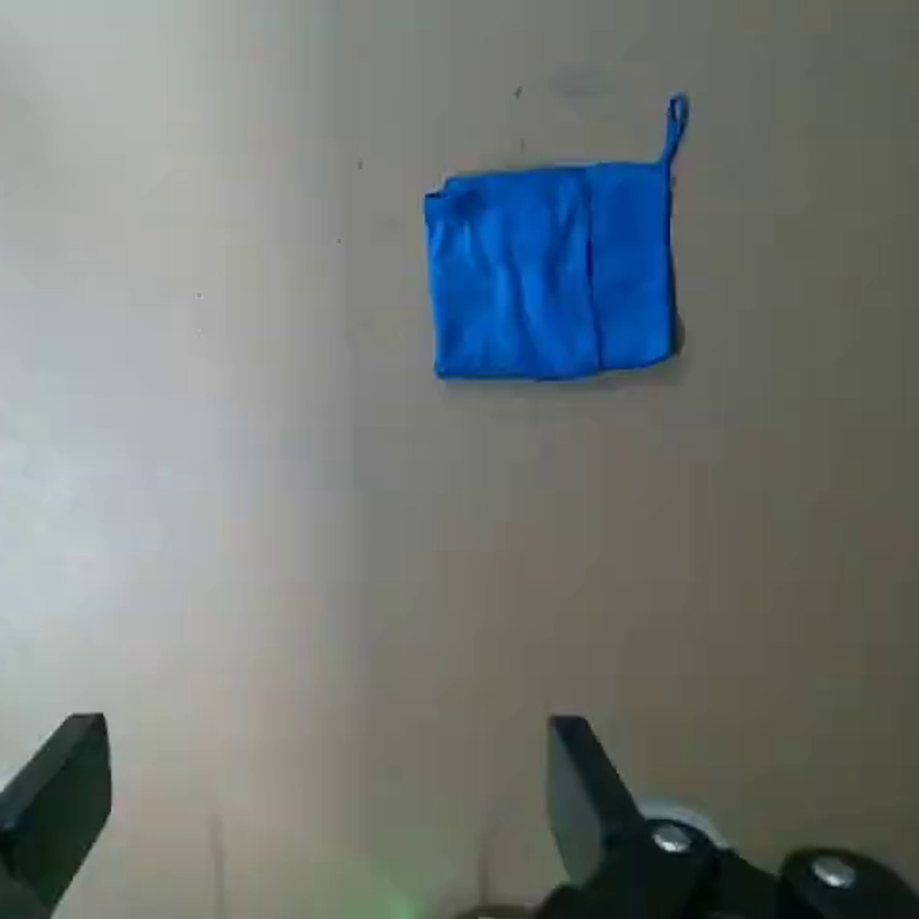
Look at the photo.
**What's the distance to the bright blue cloth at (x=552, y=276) from the camera position (millimeters)? Reply in plain English.**
Looks like 531 millimetres.

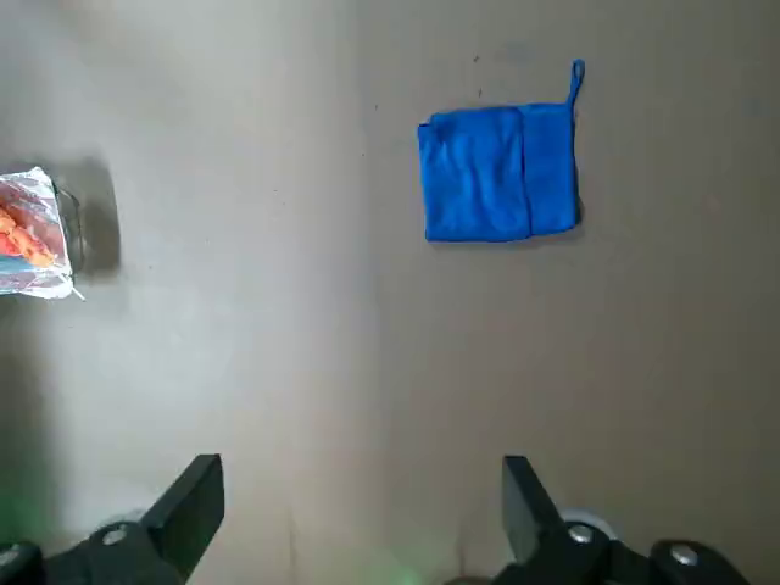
**What's the distance to the bright blue cloth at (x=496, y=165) from the camera position (millimeters)? Reply in plain English.**
Looks like 530 millimetres.

